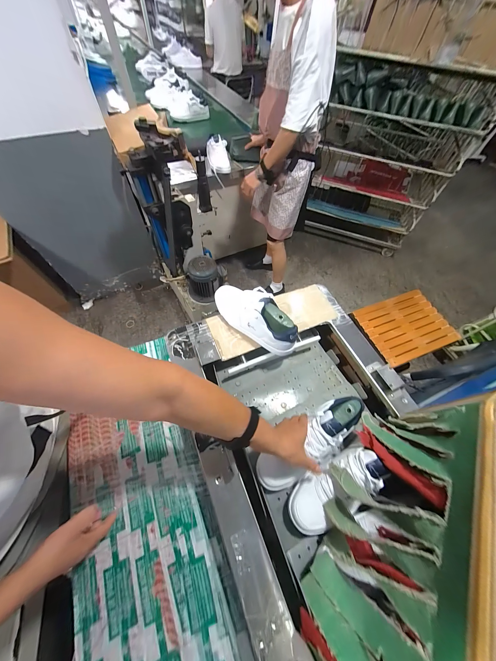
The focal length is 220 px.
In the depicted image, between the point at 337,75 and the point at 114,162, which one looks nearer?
the point at 114,162

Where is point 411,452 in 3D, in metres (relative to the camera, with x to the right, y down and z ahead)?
(0.329, 0.244, 0.438)

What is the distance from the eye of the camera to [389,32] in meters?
1.215

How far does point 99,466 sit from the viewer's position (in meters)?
0.566

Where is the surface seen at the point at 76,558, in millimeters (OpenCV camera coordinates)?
(-308, 410, 392)

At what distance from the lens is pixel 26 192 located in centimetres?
108.2

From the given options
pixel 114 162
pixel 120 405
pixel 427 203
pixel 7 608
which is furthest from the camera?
pixel 427 203

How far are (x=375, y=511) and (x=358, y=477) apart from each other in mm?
127

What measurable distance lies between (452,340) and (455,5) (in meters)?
1.643

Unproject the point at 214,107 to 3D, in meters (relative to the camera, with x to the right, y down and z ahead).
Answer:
(-0.262, -1.734, 1.698)

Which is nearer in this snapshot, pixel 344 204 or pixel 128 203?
pixel 128 203

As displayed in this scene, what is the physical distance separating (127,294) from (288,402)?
156.0cm

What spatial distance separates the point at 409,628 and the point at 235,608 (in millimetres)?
345

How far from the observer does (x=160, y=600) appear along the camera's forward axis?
45.6 centimetres

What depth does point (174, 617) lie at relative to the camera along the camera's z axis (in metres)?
0.446

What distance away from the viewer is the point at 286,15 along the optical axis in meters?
0.758

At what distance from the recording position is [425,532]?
333 millimetres

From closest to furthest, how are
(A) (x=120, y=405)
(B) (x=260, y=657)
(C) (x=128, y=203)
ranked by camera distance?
(A) (x=120, y=405) → (B) (x=260, y=657) → (C) (x=128, y=203)

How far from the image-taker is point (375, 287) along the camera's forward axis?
5.986 feet

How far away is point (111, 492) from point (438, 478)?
27.37 inches

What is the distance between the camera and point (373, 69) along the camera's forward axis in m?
1.224

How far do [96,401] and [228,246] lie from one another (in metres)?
1.755
